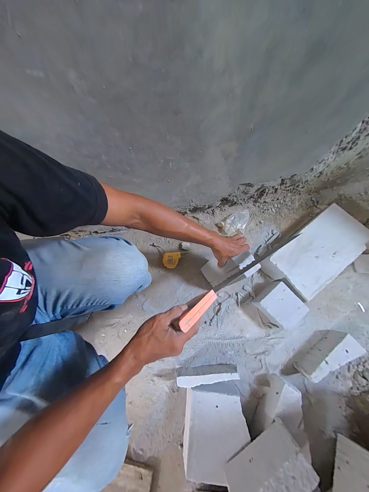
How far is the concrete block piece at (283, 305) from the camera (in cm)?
59.8
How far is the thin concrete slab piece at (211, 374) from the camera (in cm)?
53.3
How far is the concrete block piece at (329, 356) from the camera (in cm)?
54.3
